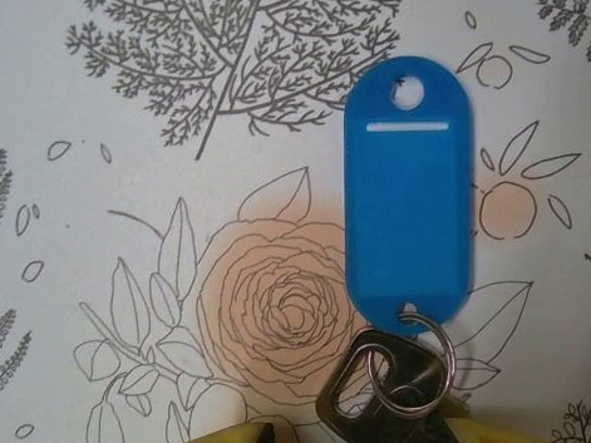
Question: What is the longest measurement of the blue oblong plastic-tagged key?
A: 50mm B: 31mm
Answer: A: 50mm

